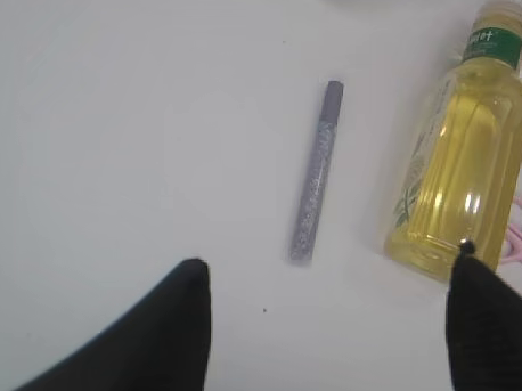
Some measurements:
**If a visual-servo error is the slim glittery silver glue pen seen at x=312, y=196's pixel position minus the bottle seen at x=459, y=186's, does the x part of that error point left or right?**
Left.

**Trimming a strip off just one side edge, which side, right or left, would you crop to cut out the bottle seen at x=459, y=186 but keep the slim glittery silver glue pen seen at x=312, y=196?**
Right.

